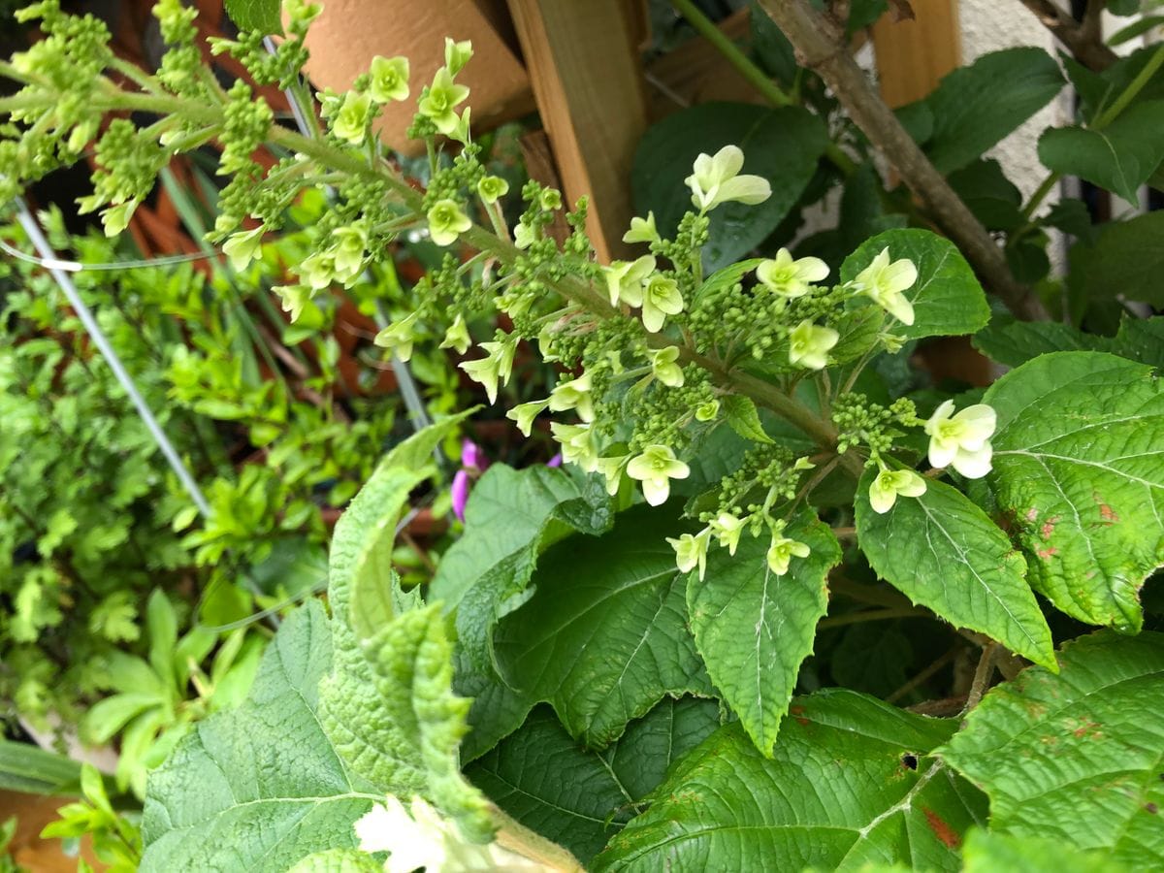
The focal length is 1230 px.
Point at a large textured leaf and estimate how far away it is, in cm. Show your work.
Location: (587, 776)
Edge pixels: (496, 802), (717, 726)
Size in pixels = sqrt((717 - 496)^2 + (802 - 726)^2) = 234 px
True size: about 8.6 cm
Depth = focal length * true size / size in pixels = 1230 * 8.6 / 234 = 45.2 cm
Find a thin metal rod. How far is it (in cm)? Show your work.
Location: (112, 356)
Edge pixels: (18, 198), (208, 517)
Size in pixels = sqrt((208 - 18)^2 + (517 - 198)^2) = 371 px
True size: about 23.6 cm
Depth = focal length * true size / size in pixels = 1230 * 23.6 / 371 = 78.2 cm
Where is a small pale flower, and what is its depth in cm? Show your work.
Location: (724, 180)
Edge pixels: (683, 179), (770, 186)
Size in pixels = sqrt((770 - 683)^2 + (186 - 179)^2) = 87 px
True size: about 2.8 cm
Depth = focal length * true size / size in pixels = 1230 * 2.8 / 87 = 39.6 cm
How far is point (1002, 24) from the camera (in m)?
0.65
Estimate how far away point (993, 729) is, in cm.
36.5
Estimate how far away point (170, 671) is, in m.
0.91
